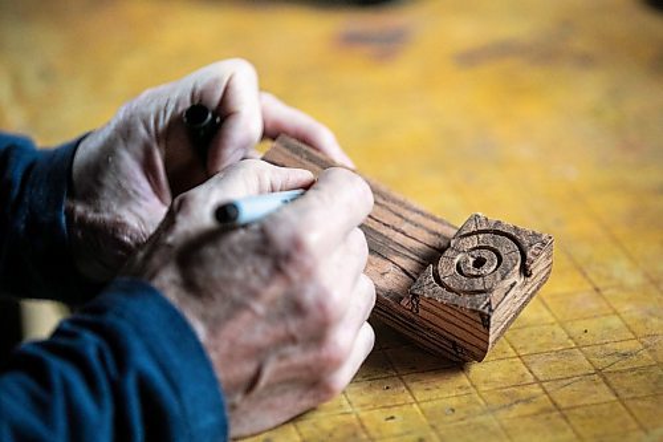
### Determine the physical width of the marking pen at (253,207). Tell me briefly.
Around 11 millimetres across.

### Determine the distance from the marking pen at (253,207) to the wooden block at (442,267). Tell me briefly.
~105 millimetres

